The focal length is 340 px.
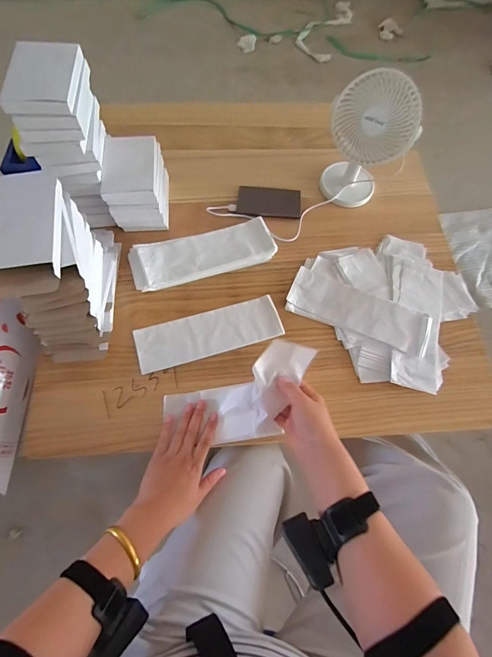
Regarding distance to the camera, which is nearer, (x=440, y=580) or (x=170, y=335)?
(x=440, y=580)

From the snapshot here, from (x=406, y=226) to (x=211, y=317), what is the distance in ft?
1.483

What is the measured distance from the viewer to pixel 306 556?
36.5 centimetres

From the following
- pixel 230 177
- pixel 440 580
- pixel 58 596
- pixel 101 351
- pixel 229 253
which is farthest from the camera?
pixel 230 177

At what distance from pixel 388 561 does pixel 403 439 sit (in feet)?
0.995

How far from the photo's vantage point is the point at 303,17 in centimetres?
179.8

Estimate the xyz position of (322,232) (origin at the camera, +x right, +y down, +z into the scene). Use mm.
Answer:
(152, -190, 677)

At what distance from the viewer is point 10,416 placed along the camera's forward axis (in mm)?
575

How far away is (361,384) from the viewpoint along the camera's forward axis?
573mm

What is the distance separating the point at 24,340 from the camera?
0.607 metres

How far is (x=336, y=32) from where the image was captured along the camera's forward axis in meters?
1.761

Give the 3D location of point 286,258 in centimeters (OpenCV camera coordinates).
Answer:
(7.7, -13.4, 65.6)

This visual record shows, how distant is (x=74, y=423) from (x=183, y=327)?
0.746 ft

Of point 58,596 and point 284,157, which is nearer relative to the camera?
point 58,596

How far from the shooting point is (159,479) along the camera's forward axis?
46.5 cm

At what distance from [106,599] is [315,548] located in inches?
8.73

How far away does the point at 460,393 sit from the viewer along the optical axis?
0.569 m

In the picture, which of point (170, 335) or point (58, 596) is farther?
point (170, 335)

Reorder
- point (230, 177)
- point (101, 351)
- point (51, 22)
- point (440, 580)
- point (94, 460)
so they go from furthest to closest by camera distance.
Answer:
point (51, 22) > point (94, 460) > point (230, 177) > point (101, 351) > point (440, 580)

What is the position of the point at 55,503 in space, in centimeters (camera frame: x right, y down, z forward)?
(-53.6, 49.3, 96.1)

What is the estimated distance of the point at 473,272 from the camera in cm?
125.9

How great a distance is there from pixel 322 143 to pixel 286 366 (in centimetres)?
53.8

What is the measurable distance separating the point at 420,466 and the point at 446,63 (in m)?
2.036
